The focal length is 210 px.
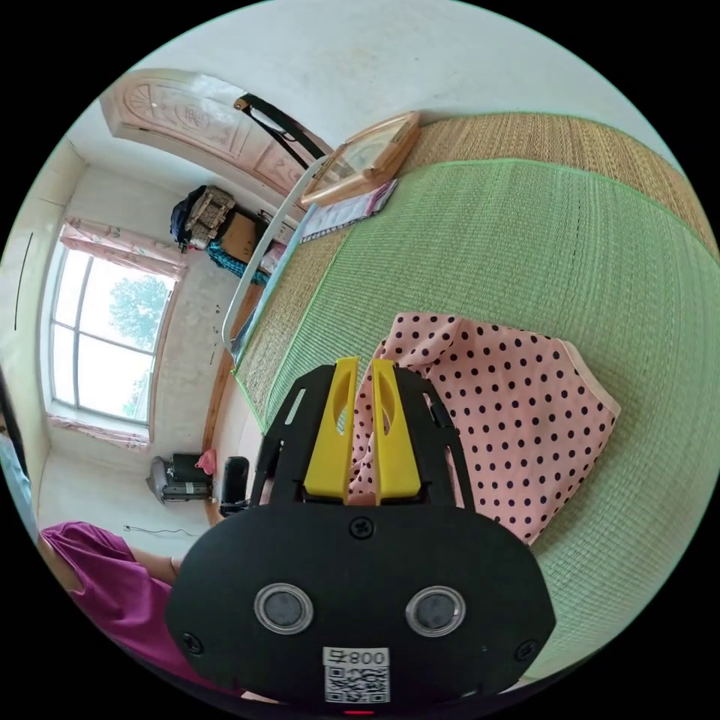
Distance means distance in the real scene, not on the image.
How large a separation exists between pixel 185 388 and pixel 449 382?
3542 mm

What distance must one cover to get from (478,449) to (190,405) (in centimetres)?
369.3

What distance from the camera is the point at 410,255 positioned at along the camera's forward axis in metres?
0.328

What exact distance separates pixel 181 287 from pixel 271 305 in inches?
101.06

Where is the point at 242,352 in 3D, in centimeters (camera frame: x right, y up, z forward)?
(-40.8, 5.0, 64.2)

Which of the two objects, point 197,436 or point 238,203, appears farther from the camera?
point 197,436

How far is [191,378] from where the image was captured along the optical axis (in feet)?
8.101

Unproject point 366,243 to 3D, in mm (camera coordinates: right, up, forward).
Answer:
(6, 267, 412)

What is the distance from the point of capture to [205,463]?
255.1 centimetres

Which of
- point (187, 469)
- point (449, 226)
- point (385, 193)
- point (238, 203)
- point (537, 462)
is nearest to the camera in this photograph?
point (537, 462)

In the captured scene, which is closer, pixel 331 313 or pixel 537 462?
pixel 537 462

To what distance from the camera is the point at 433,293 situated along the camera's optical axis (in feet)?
0.938

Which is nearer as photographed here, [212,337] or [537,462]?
[537,462]

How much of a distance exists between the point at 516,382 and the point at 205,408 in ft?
12.351

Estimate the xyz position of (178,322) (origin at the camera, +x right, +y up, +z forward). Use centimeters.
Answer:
(-247.6, 59.6, 212.3)

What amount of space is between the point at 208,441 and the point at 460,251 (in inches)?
160.67

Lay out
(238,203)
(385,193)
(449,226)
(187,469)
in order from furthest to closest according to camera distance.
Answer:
(187,469) > (238,203) > (385,193) > (449,226)

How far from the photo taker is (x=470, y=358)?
215 mm

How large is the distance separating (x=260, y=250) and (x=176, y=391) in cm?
298.0

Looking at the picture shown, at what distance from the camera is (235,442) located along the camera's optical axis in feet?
7.225

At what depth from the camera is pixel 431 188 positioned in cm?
32.2

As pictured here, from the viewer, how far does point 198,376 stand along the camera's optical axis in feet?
8.308

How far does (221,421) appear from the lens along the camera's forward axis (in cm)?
262.2
